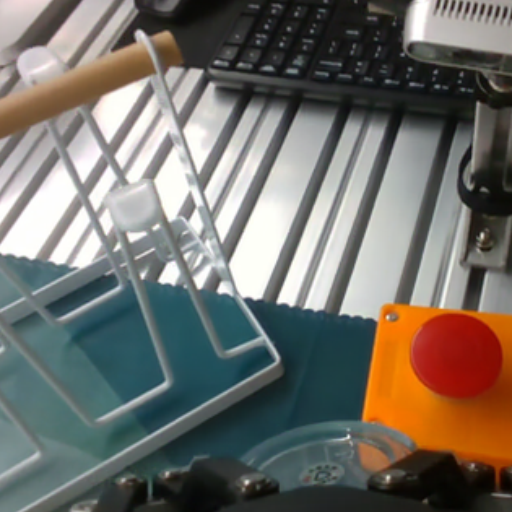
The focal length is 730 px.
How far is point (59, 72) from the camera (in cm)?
33.9
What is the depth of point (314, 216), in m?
0.486
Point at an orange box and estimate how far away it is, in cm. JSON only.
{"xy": [455, 379], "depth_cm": 31.0}
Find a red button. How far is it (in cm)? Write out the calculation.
Location: (455, 347)
Edge pixels: (412, 355), (501, 355)
Span in pixels = 501 - 412 = 89 px
Physical span ≈ 3.8 cm
Depth = focal length * physical span / span in pixels = 730 * 3.8 / 89 = 31.2 cm
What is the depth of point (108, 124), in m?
0.560
